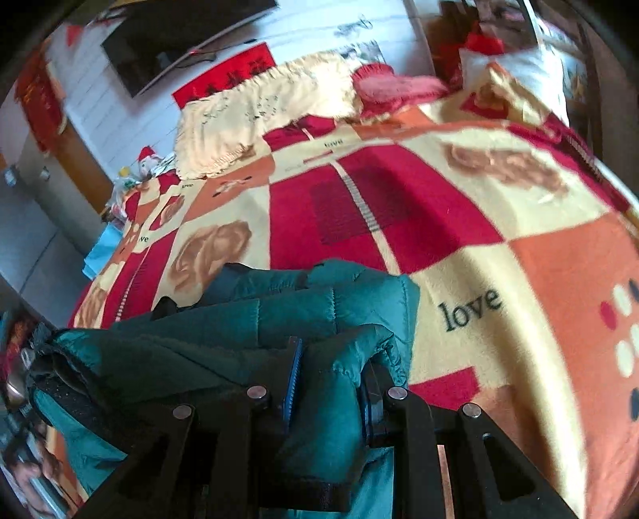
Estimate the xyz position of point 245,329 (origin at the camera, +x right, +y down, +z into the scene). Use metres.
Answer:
(-0.058, 0.035, 0.179)

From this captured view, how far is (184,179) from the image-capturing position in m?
0.757

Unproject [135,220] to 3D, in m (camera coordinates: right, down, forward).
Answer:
(-0.739, -0.250, 0.753)

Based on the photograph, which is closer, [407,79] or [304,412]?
[304,412]

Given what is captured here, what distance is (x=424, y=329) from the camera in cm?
18.9

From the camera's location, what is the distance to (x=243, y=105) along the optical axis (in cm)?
71.3

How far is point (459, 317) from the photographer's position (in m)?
0.182

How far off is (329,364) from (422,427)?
4.8cm

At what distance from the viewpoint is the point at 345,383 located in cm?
9.1

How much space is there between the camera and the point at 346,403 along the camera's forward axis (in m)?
0.084

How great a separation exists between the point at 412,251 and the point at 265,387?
20.5cm

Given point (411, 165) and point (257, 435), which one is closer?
point (257, 435)

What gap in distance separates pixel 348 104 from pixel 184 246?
720mm

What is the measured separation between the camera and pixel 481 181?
0.835 feet

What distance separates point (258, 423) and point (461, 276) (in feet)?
0.653

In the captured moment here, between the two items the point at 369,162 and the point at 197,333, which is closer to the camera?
the point at 197,333

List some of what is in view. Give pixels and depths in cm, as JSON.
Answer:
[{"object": "cream pillow", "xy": [259, 115], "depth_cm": 71.9}, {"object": "jacket", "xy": [327, 304], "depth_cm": 16.5}]

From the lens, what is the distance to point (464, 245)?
0.675 feet
